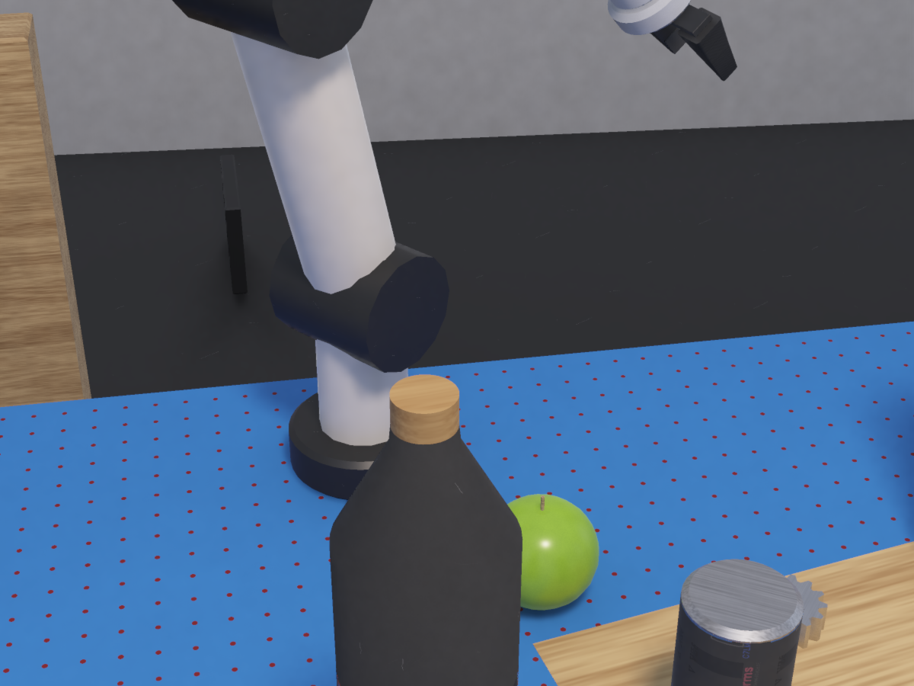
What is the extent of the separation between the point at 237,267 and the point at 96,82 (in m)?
0.82

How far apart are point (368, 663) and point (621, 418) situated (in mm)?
527

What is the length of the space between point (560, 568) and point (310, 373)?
6.463 ft

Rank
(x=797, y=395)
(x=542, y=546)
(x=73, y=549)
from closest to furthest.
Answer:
(x=542, y=546), (x=73, y=549), (x=797, y=395)

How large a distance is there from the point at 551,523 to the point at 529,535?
17 millimetres

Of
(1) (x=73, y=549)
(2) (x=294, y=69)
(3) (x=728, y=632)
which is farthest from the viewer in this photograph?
(1) (x=73, y=549)

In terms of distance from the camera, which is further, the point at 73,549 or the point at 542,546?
the point at 73,549

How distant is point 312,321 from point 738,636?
0.38m

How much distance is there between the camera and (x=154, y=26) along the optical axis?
3562 millimetres

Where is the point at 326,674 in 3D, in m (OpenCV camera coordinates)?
(-0.081, 0.206, 0.934)

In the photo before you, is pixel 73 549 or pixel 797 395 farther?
pixel 797 395

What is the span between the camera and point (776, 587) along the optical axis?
32.30 inches

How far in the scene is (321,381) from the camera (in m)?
1.07

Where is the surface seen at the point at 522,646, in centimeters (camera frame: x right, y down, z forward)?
(4.2, 19.3, 95.5)

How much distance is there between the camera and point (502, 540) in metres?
0.66

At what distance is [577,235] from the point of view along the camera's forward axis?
132.24 inches

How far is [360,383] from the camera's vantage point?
1.05 m

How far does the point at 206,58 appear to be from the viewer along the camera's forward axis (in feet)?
11.87

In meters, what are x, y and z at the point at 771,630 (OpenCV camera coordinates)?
(0.166, 0.152, 0.793)

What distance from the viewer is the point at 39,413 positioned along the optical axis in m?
1.17

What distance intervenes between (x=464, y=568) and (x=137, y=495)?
49.6cm

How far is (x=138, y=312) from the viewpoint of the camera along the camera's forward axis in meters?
3.07

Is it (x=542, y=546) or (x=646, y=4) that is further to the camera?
(x=646, y=4)
